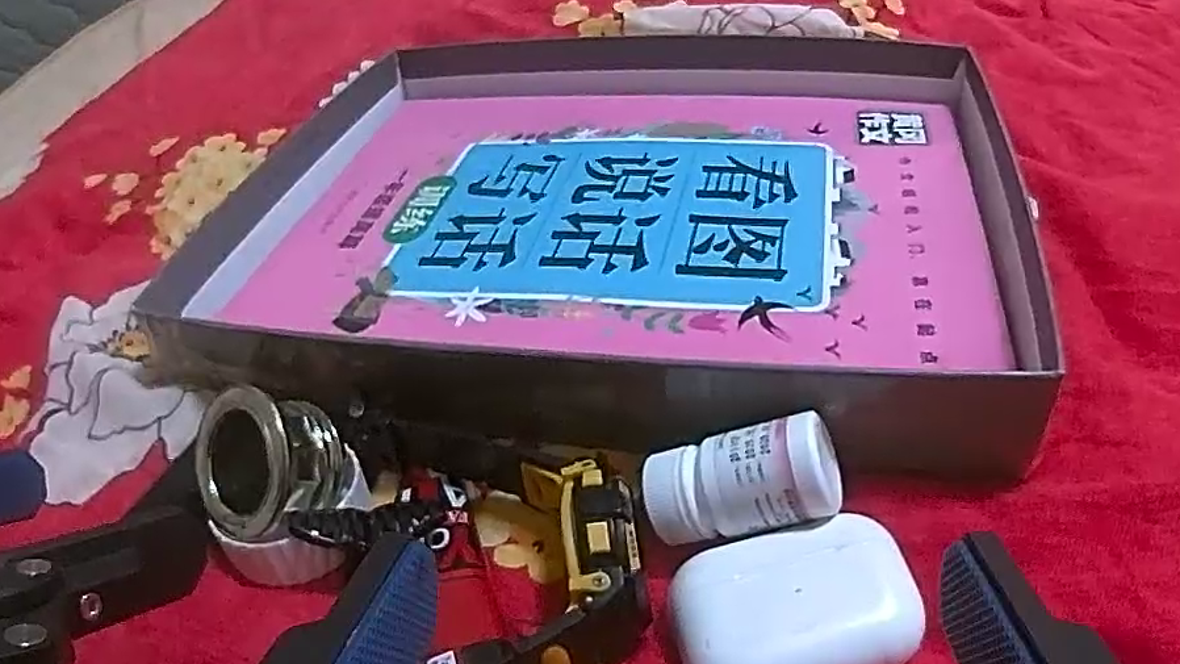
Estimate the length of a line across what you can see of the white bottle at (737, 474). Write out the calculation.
Actual span ≈ 2.6 cm
Edges: (727, 431), (752, 533)
Apparent span = √((752 − 727)² + (533 − 431)²) = 105 px
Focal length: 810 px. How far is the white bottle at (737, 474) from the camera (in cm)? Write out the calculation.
Depth = focal length × actual span / apparent span = 810 × 2.6 / 105 = 20.1 cm
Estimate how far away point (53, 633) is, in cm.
8.6
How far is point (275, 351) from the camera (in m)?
0.23
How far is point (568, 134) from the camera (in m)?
0.37
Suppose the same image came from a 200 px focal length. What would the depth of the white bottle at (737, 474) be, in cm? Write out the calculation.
Depth = focal length × actual span / apparent span = 200 × 2.6 / 105 = 5.0 cm
